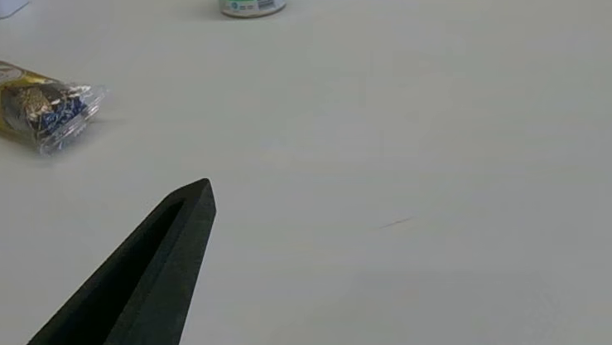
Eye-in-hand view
How far away from the viewer does the point at (489, 115) sit (cm)? A rough figure will do. Leave out the unit.
Answer: 39
Which is closer to the camera if you compare the point at (578, 28) and the point at (25, 105)?
Answer: point at (25, 105)
Report the point-to-point distance between the point at (431, 267) and the point at (514, 281). Answer in cm. A rough figure will do. Leave out the unit.
Answer: 5
More than 43 centimeters between the camera and the point at (514, 281)? Answer yes or no.
Answer: no
What distance separates the point at (227, 339) from the camera (cm)? A rough figure will do. Leave out the unit.
Answer: 28
Measure how far the point at (578, 28) and the point at (25, 105) are from each other. Answer in cm. A rough figure will do. Leave out the unit.
Answer: 46
How far into the scene is the point at (431, 267), counting from the camera (cm)? A rough figure will do. Leave out the unit.
Answer: 29
